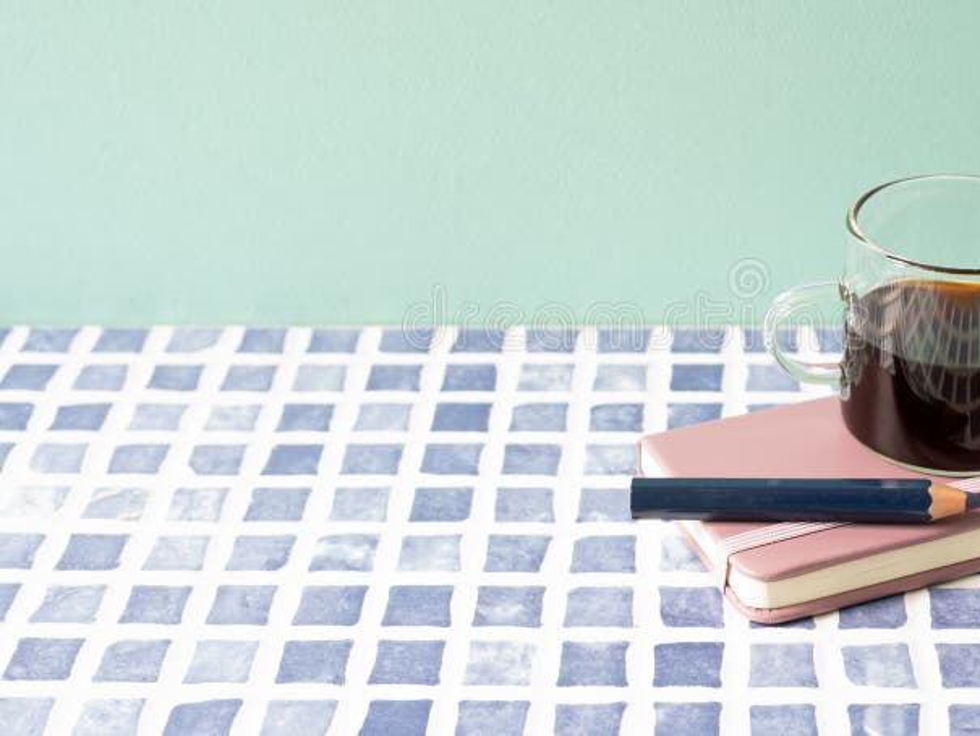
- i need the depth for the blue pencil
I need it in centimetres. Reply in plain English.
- Judging by eye, the blue pencil is 73.4 centimetres from the camera.
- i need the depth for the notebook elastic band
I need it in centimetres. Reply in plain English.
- The notebook elastic band appears at a camera distance of 73.4 centimetres.
